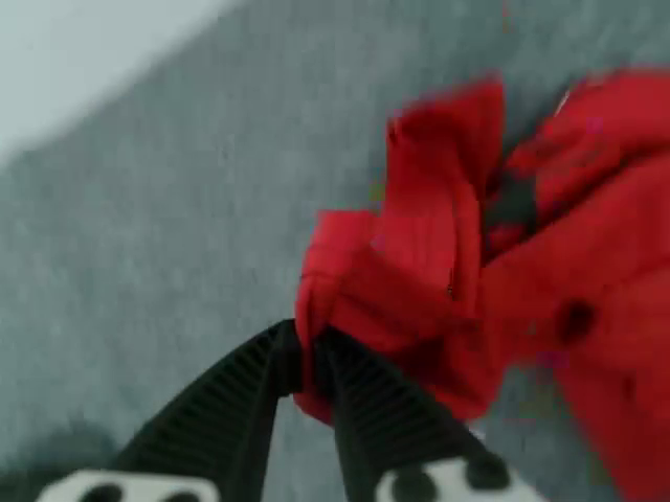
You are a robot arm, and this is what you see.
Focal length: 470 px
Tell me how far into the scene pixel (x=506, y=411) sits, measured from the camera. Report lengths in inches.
Roughly 9.3 inches from the viewpoint.

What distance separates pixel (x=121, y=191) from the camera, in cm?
Somewhere near 32.9 centimetres.

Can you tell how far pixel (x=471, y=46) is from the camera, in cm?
Depth: 27.5 centimetres.

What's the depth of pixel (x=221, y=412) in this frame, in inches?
The depth is 3.7 inches.

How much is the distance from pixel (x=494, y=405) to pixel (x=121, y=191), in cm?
Somewhere around 27.2 centimetres.

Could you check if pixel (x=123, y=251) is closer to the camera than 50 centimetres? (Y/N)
Y

